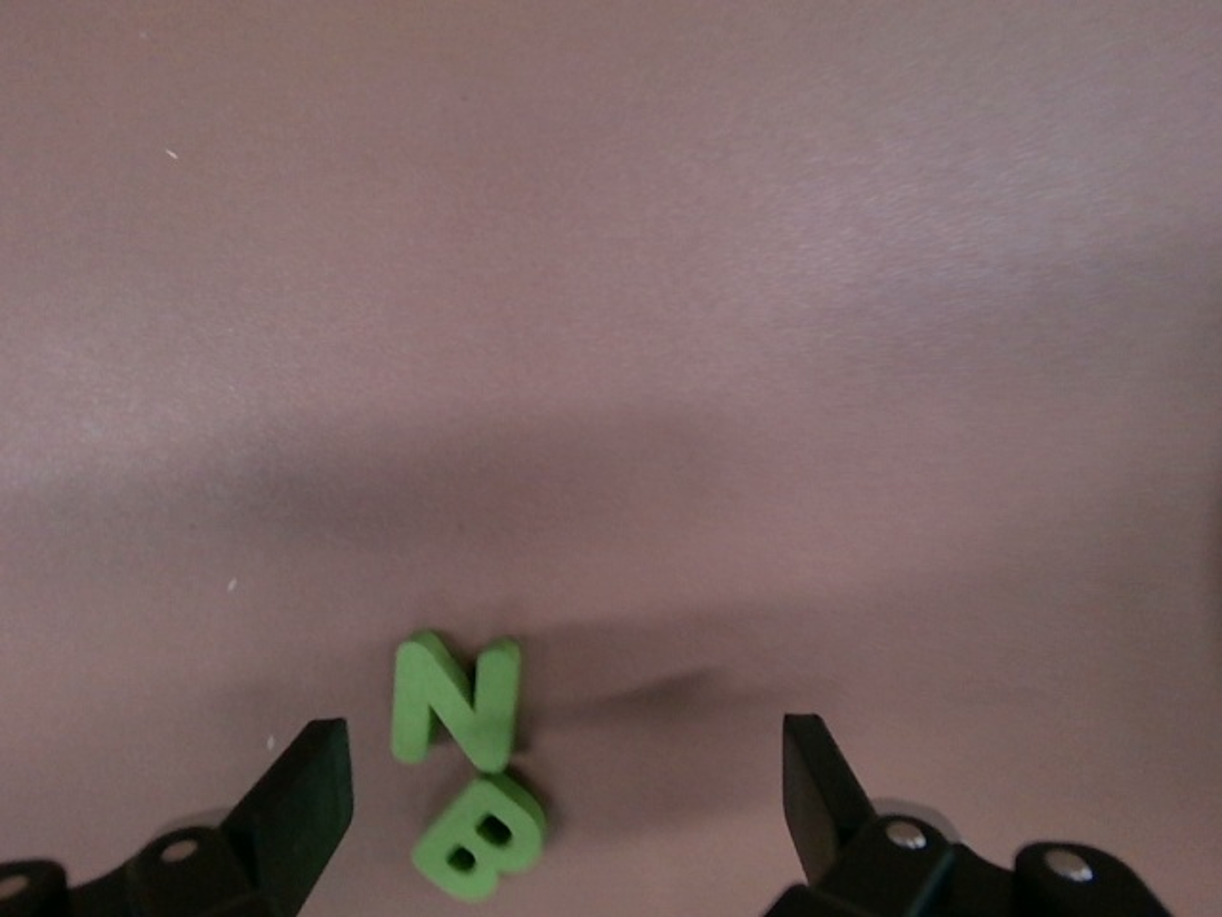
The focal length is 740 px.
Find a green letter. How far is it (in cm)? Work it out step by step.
Location: (430, 682)
Opposite edges: (394, 695), (516, 707)
Span in the image = √((516 - 394)² + (707 - 695)²) = 123 px
Physical span ≈ 3.1 cm
Distance from the camera = focal length × physical span / span in the image = 740 × 3.1 / 123 = 18.7 cm
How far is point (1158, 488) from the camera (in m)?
0.178
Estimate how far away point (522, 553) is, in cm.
18.5
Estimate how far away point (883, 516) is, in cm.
18.1
